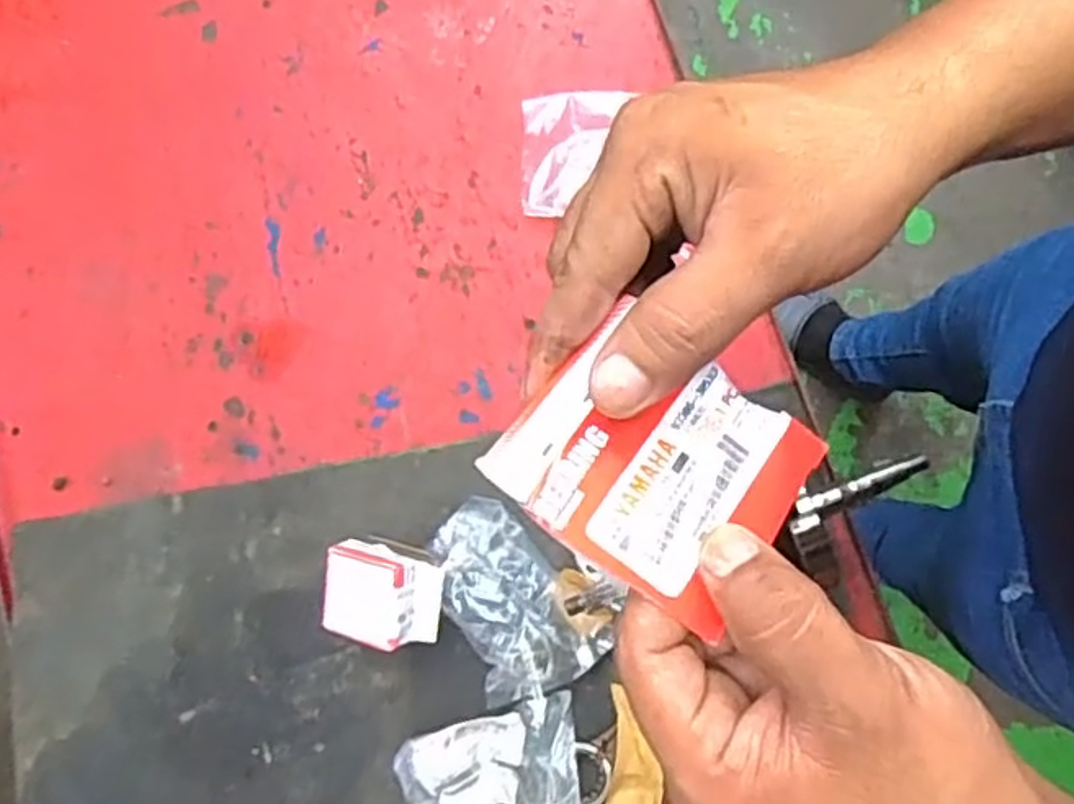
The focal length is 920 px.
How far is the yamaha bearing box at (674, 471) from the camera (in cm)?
27.6
